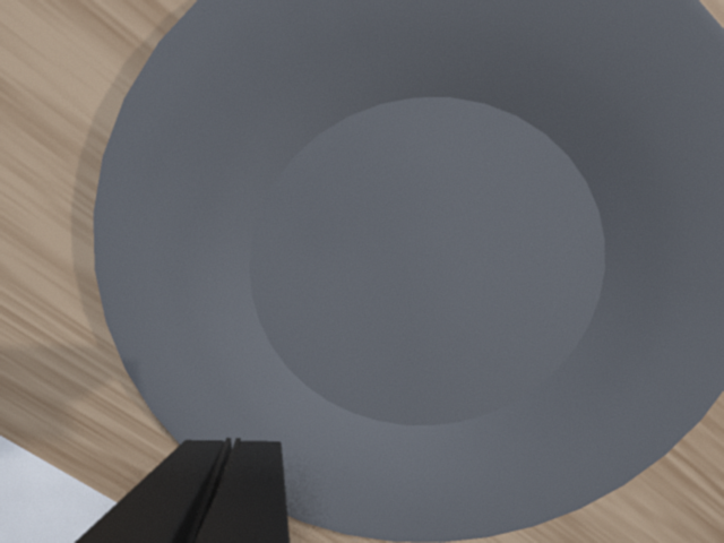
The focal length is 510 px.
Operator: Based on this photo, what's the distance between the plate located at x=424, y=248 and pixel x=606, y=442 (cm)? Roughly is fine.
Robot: approx. 9 centimetres
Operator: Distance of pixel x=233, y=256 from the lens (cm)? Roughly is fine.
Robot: approx. 15 centimetres
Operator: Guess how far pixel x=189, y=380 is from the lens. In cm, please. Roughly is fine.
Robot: approx. 16 centimetres
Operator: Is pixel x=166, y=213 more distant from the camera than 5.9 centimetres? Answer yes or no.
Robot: yes
